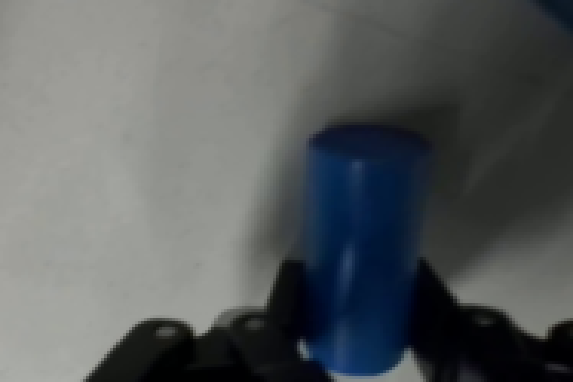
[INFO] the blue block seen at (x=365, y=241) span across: 2.9 centimeters.
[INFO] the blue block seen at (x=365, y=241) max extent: 6.5 centimeters.
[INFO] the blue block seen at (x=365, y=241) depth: 13.7 centimeters.
